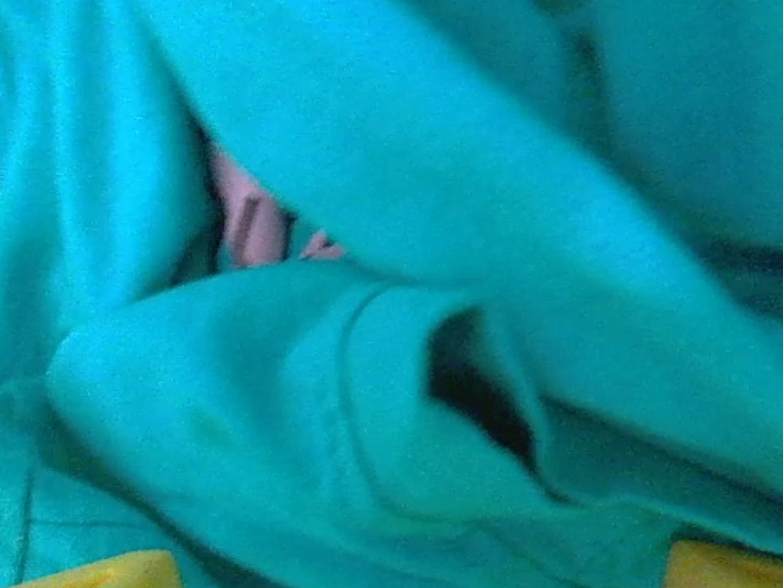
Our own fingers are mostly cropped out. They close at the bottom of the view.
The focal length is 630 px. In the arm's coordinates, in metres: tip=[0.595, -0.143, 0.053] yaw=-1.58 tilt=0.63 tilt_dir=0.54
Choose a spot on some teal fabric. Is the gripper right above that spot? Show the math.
Teal fabric: at (615, 327)
Spot straight below the gripper: (423, 577)
Offset right in the image ≈ 0.030 m
Offset up in the image ≈ 0.034 m
Image right, in the arm's axes = (cos(yaw), sin(yaw)) = (cos(-1.58), sin(-1.58)) = (-0.009, -1.000)
Image up, in the arm's axes = (-sin(yaw), cos(yaw)) = (1.000, -0.009)
Move = offset right × image right + offset up × image up = 0.030 × (-0.009, -1.000) + 0.034 × (1.000, -0.009) = (0.034, -0.030) m
New position = tip + move = (0.595, -0.143) + (0.034, -0.030) = (0.629, -0.173) m
Distance to move = √(0.034² + (-0.030)²) = 0.045 m
Lined up (within 0.02 m)? 0.045 ≥ 0.02, so no
